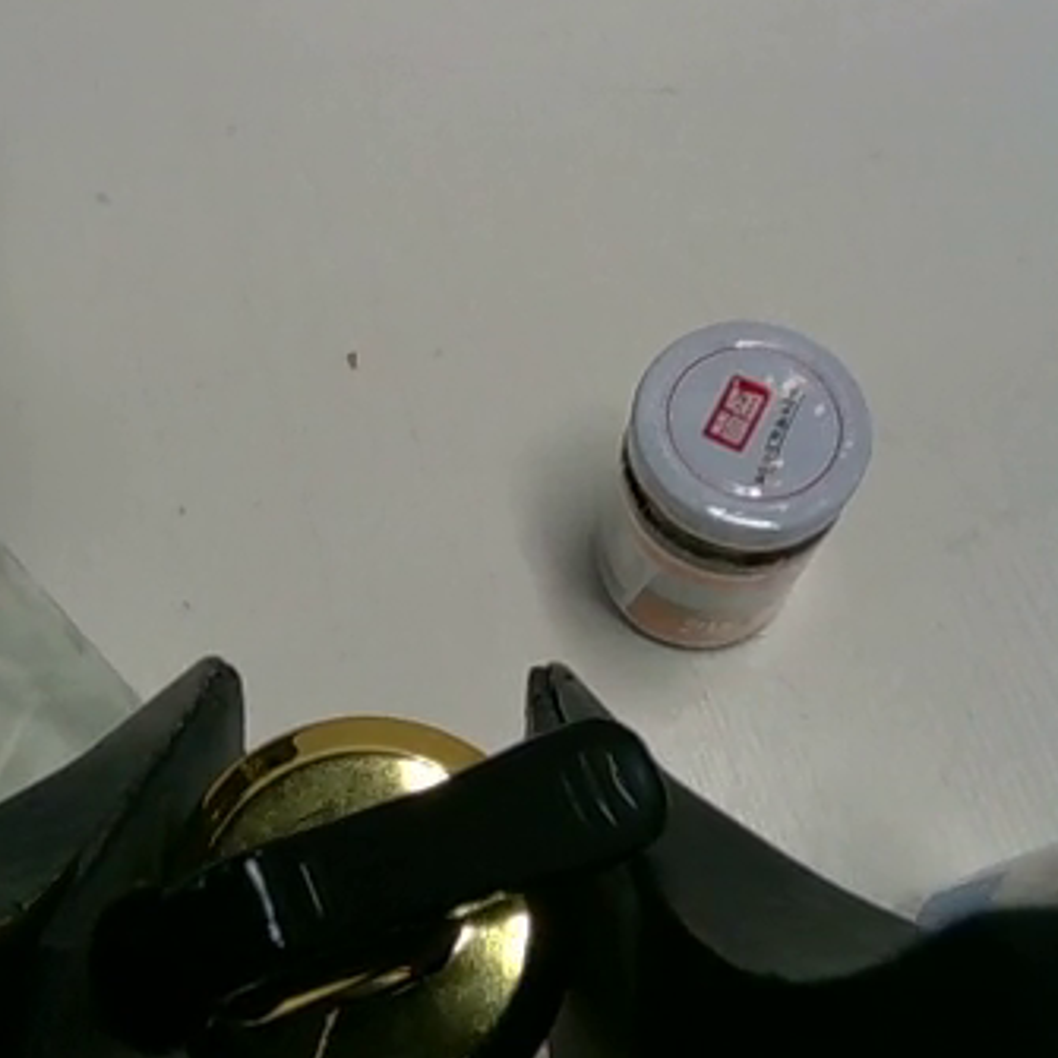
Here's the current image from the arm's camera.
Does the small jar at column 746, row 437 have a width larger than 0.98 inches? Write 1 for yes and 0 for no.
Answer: 1
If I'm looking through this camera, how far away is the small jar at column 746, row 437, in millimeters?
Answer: 316 millimeters
